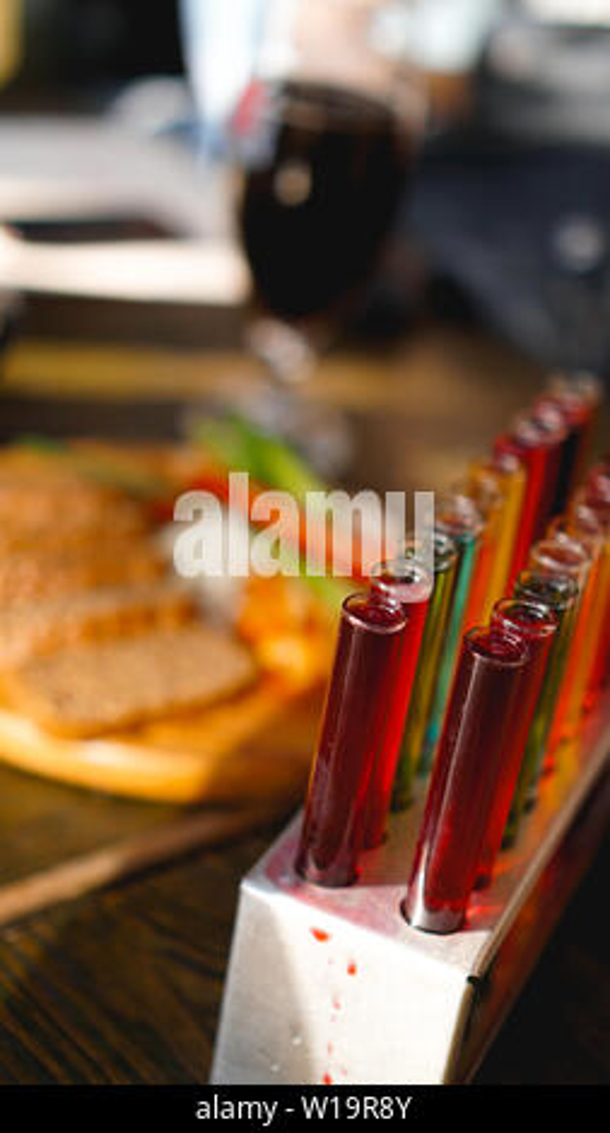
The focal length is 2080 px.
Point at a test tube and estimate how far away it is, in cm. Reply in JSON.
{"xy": [464, 779], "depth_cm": 65.0}
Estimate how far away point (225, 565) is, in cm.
96.6
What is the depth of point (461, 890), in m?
0.655
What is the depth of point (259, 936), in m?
0.668
